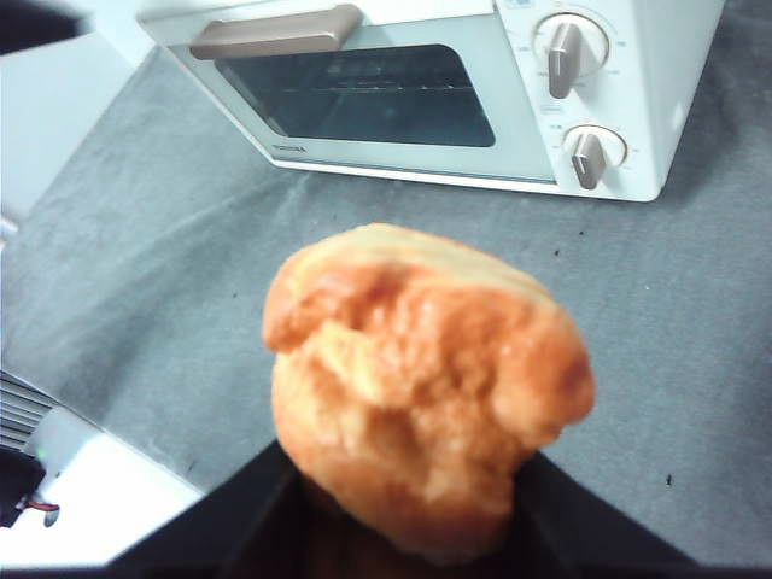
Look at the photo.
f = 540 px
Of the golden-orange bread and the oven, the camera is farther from the oven.
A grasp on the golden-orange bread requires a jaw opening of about 48 mm.
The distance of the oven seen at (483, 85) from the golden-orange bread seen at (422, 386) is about 282 mm.
